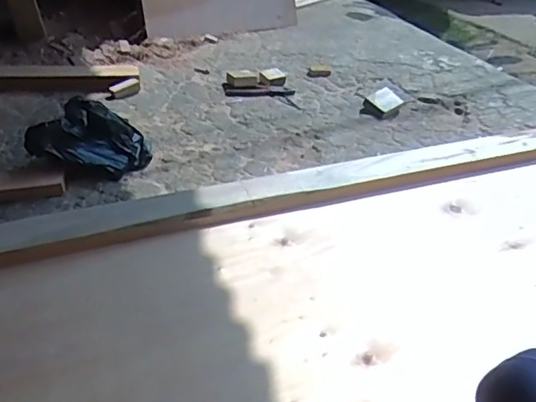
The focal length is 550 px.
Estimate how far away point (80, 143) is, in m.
1.110
